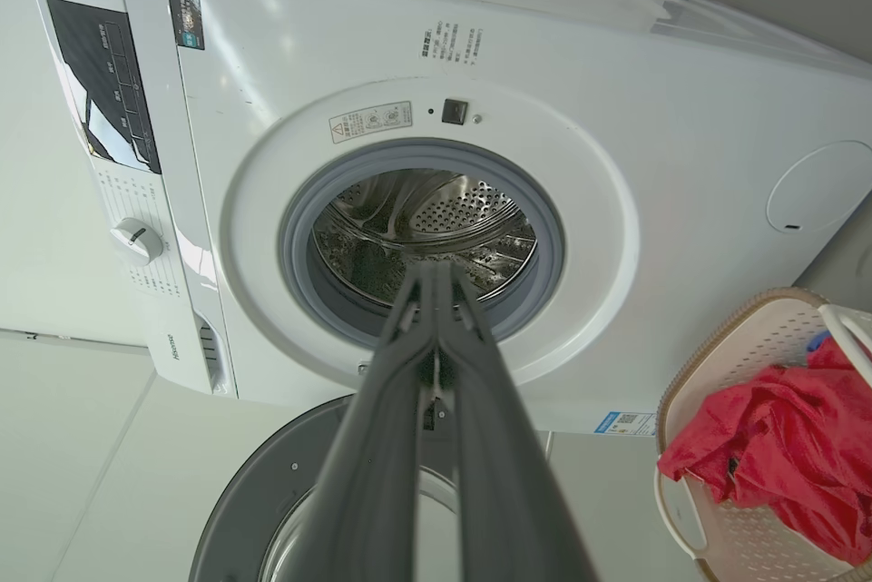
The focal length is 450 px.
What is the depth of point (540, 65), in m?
0.375
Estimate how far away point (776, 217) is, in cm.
47.5
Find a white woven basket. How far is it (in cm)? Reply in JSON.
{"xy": [742, 547], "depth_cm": 47.8}
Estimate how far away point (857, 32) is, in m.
0.511
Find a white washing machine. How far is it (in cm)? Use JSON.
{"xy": [367, 108], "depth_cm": 41.8}
